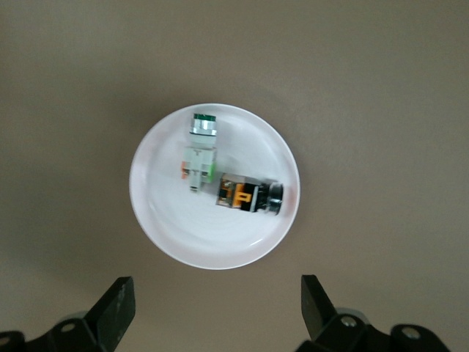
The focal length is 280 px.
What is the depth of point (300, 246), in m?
0.332
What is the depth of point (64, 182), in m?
0.334
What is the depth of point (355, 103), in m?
0.297
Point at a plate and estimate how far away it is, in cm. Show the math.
Location: (206, 235)
Opposite edges: (130, 186), (299, 186)
Apparent size = 299 - 130 = 169 px
Actual size ≈ 18.5 cm
Distance from the camera = focal length · actual size / apparent size = 280 · 18.5 / 169 = 30.7 cm
